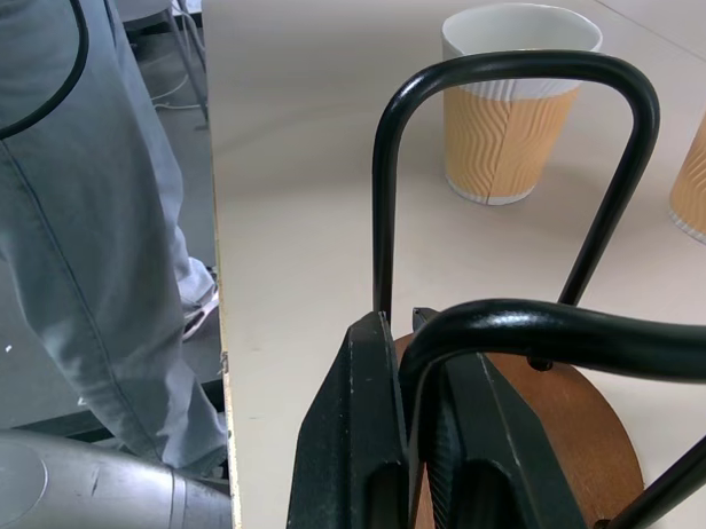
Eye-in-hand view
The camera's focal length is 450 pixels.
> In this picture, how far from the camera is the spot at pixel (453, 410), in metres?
Depth: 0.066 m.
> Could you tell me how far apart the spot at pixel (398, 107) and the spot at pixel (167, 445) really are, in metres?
approx 0.806 m
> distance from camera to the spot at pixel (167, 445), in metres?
About 0.752 m from the camera.
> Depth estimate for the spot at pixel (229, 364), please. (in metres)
Its depth is about 0.232 m.
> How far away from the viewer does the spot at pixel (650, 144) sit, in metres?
Estimated at 0.103 m.
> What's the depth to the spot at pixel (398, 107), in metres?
I'd say 0.090 m.
